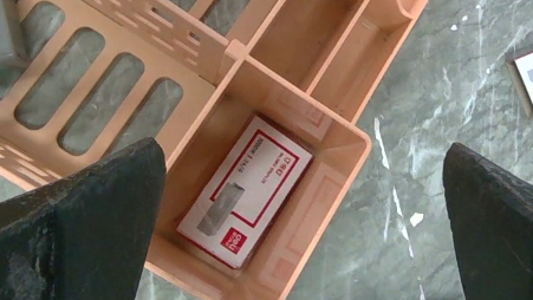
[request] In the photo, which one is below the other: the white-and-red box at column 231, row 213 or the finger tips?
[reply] the white-and-red box at column 231, row 213
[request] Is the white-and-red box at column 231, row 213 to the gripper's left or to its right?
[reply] left
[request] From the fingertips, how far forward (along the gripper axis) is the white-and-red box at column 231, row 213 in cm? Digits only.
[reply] 3.3
